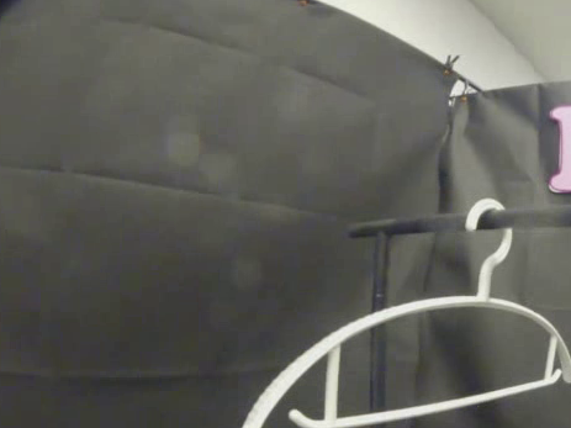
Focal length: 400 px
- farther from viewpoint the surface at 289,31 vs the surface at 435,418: the surface at 289,31
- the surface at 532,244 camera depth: 33.4 in
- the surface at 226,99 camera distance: 36.8 in
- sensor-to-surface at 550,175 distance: 35.9 in
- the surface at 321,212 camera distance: 38.2 in
